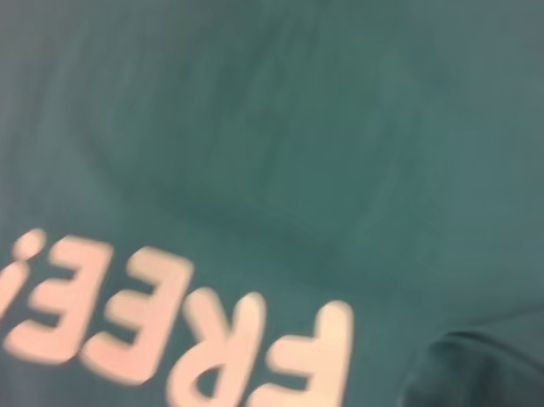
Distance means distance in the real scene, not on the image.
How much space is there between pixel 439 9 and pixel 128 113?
15.3 centimetres

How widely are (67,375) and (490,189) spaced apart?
0.183 meters

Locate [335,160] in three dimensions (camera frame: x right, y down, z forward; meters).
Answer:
(0.026, -0.018, 0.289)

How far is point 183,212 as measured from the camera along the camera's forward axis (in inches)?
12.06

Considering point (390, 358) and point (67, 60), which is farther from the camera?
point (67, 60)

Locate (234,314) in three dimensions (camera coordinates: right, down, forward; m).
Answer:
(-0.014, 0.044, 0.277)

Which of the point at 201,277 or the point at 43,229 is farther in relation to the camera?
the point at 43,229

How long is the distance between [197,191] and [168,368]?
0.248ft

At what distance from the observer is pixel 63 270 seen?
1.035 ft

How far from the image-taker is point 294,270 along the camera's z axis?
27.6 cm

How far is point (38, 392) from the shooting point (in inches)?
11.58

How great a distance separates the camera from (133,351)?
28.6cm

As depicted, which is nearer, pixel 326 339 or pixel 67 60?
pixel 326 339

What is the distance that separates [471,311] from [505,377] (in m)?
0.025

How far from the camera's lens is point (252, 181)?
300 mm

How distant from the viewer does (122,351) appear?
288 mm

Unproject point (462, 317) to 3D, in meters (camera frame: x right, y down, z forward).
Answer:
(0.067, 0.040, 0.245)

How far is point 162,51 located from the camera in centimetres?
35.1

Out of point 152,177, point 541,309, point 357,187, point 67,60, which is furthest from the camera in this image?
point 67,60

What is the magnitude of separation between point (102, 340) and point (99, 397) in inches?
0.89

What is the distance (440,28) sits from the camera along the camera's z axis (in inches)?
11.72

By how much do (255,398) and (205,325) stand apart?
0.036m

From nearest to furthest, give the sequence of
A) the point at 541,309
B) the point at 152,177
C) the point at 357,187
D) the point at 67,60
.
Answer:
the point at 541,309 < the point at 357,187 < the point at 152,177 < the point at 67,60
